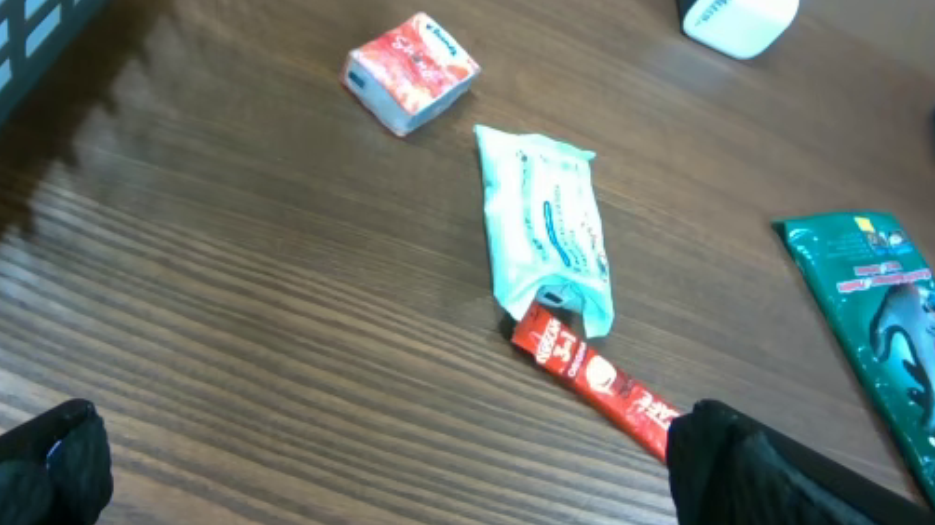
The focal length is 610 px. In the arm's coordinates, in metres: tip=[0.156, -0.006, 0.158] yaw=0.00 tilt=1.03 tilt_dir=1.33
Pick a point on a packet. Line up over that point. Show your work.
Packet: pixel (542, 222)
Where the gripper would land: (232, 512)
Gap right in the picture ≈ 0.140 m
Gap up in the picture ≈ 0.143 m
Picture right, in the arm's axes = (cos(yaw), sin(yaw)) = (cos(0.00), sin(0.00)) = (1.000, 0.000)
Picture up, in the arm's axes = (-sin(yaw), cos(yaw)) = (0.000, 1.000)
Move = gap right × picture right + gap up × picture up = 0.140 × (1.000, 0.000) + 0.143 × (0.000, 1.000) = (0.140, 0.143) m
New position = tip + move = (0.156, -0.006) + (0.140, 0.143) = (0.296, 0.137) m
Length of the move = √(0.140² + 0.143²) = 0.200 m
Lined up already (within 0.02 m)? 0.200 ≥ 0.02, so no
